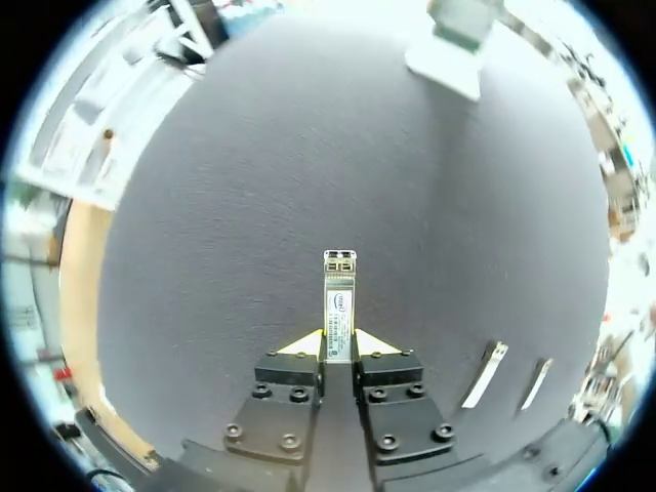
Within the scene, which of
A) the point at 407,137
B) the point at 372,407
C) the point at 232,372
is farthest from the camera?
the point at 407,137

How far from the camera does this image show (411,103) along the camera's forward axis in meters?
0.142

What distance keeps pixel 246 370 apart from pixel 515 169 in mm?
274

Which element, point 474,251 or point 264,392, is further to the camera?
point 474,251

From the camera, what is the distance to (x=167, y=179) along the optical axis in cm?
13.1

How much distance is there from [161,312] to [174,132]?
0.160 metres

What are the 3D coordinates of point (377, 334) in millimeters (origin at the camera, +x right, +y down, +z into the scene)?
(24, 51, 123)

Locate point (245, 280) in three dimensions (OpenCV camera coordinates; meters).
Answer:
(-0.058, 0.019, 0.125)

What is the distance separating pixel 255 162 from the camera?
0.133m

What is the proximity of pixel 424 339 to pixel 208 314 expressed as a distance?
0.144 m

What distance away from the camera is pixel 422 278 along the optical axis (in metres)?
0.127

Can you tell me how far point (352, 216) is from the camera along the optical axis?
13.1cm

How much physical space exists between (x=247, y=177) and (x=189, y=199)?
51mm

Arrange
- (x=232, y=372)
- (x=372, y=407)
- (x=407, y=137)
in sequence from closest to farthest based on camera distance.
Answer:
(x=372, y=407) → (x=232, y=372) → (x=407, y=137)

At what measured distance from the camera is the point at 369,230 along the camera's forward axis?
130mm

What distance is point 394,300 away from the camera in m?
0.126

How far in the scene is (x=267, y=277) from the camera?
0.126 metres

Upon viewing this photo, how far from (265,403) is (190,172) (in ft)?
0.536

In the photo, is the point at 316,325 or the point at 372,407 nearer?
the point at 372,407

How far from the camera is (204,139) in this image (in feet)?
0.442

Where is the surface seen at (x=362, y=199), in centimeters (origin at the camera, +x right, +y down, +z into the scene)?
(1.5, -3.2, 13.2)

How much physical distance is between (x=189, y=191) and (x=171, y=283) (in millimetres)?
70

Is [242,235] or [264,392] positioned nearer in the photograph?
[264,392]
